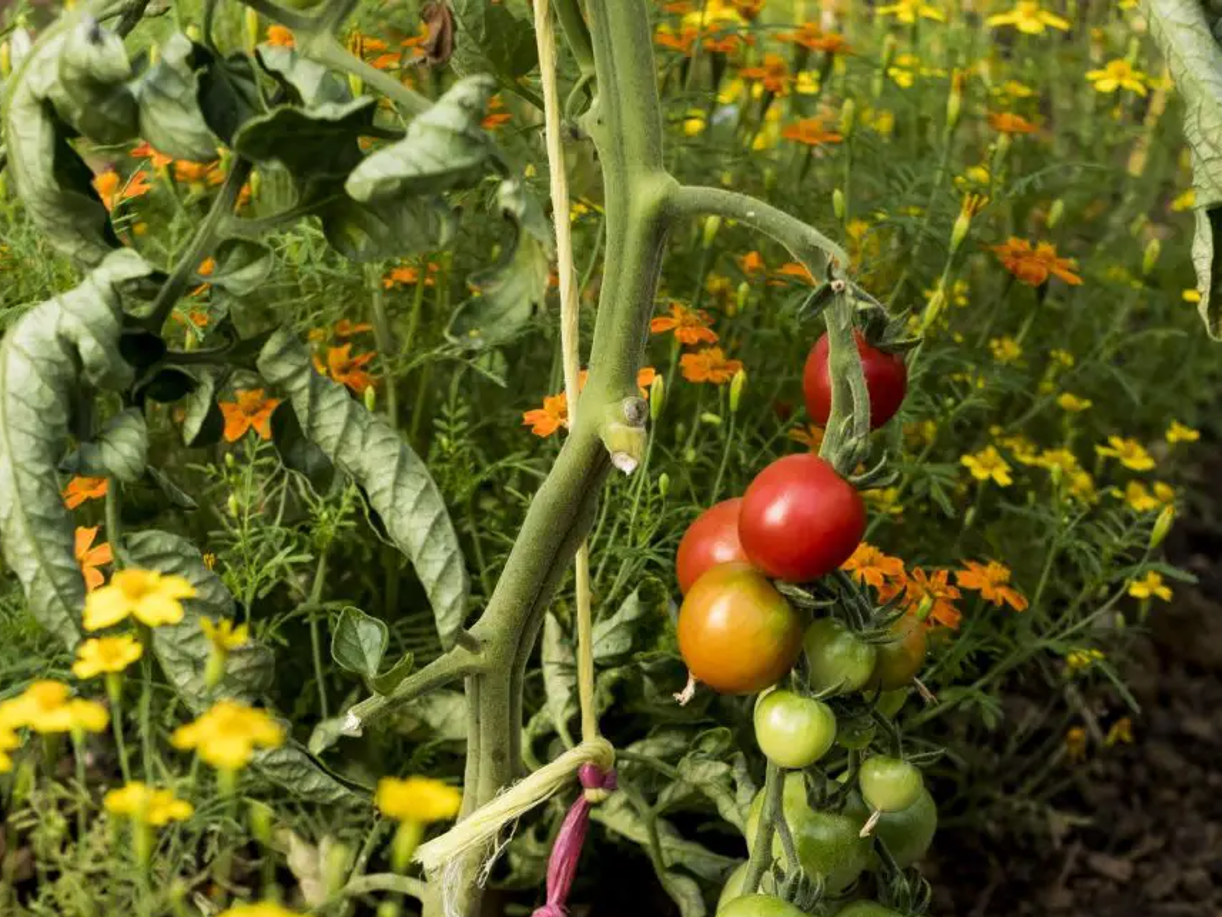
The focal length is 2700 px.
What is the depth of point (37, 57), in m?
0.817
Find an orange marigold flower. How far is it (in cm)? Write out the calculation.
Position in the image: (1034, 261)
Opposite edges: (990, 247), (1082, 281)
Size in pixels = √((1082 − 990)² + (281 − 247)²) = 98 px
Actual size ≈ 4.4 cm
Distance = focal length × actual size / size in pixels = 2700 × 4.4 / 98 = 121.2 cm
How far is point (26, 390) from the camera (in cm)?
81.2
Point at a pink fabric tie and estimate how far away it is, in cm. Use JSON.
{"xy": [546, 914], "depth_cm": 95.3}
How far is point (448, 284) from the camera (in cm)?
116.5
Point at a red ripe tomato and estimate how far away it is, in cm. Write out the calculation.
Position in the image: (802, 519)
Opposite edges: (764, 572), (833, 471)
Size in pixels = √((833 − 764)² + (572 − 471)²) = 122 px
Actual size ≈ 3.8 cm
Distance = focal length × actual size / size in pixels = 2700 × 3.8 / 122 = 84.1 cm
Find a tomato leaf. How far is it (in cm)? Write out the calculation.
Position in the image: (40, 422)
Opposite edges: (37, 618), (107, 255)
Size in pixels = √((107 − 37)² + (618 − 255)²) = 370 px
Actual size ≈ 11.1 cm
Distance = focal length × actual size / size in pixels = 2700 × 11.1 / 370 = 81.0 cm
